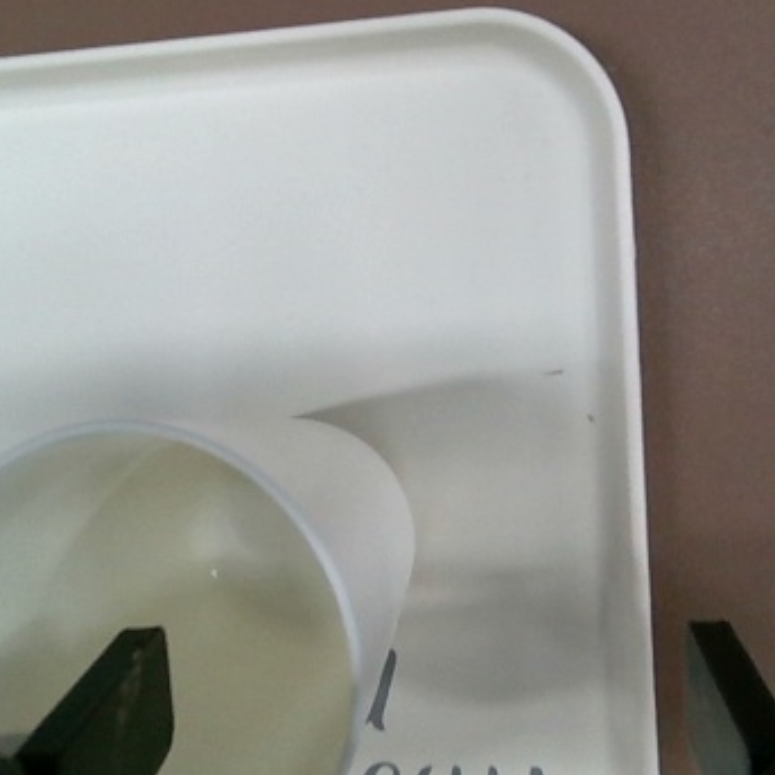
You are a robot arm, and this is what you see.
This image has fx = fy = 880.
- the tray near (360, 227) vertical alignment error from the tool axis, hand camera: up: 8 centimetres
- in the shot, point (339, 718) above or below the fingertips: below
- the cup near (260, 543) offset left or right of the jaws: left: 4 centimetres
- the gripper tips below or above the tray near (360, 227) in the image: below
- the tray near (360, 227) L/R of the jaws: left
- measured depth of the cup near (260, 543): 21 centimetres
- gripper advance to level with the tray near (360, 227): 6 centimetres
